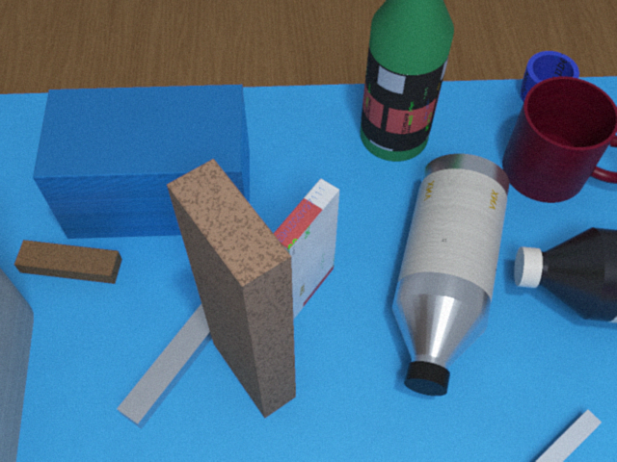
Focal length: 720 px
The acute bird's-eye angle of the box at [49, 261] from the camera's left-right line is 7°.
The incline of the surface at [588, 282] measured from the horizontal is 52°.
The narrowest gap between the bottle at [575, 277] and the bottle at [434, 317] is 1.4cm.
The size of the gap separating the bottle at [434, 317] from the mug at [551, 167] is 2.8cm.
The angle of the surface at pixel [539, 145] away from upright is 0°.
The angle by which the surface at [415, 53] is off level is 67°.
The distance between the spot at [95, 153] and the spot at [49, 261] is 10.1cm.
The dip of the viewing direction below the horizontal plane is 60°.
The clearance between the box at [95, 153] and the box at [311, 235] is 6.0cm.
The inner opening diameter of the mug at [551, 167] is 6.9cm.
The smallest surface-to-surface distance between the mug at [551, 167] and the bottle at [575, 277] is 5.0cm.
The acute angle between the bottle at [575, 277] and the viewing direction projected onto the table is 84°.
